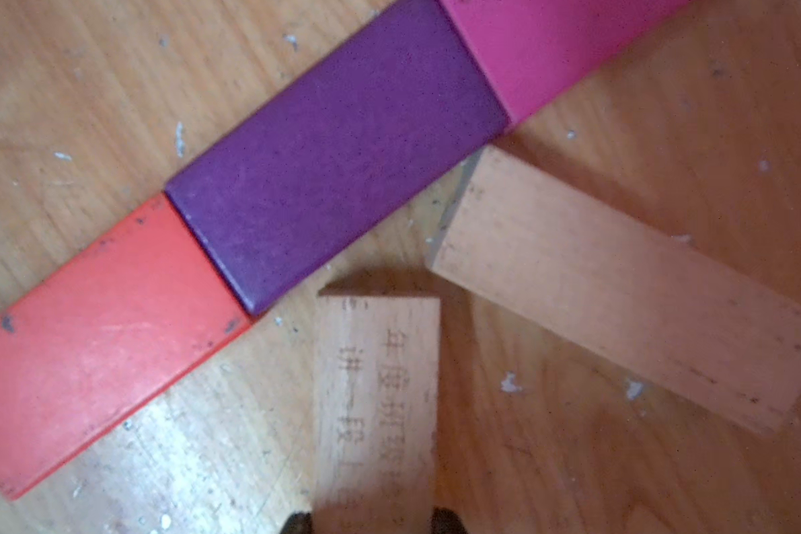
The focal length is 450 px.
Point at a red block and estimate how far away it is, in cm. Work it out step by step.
Position in the image: (136, 311)
Opposite edges: (39, 286), (133, 412)
Size in pixels = sqrt((133 - 39)^2 + (412 - 286)^2) = 157 px
True size ≈ 2.9 cm
Depth = focal length * true size / size in pixels = 450 * 2.9 / 157 = 8.3 cm
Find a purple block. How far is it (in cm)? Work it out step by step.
Position in the image: (374, 123)
Opposite edges: (205, 250), (468, 51)
Size in pixels = sqrt((468 - 205)^2 + (250 - 51)^2) = 330 px
True size ≈ 5.9 cm
Depth = focal length * true size / size in pixels = 450 * 5.9 / 330 = 8.0 cm
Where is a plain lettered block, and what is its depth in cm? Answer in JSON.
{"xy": [535, 246], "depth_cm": 8.5}
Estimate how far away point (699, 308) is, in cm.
8.7
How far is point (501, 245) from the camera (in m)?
0.085
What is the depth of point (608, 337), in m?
0.088
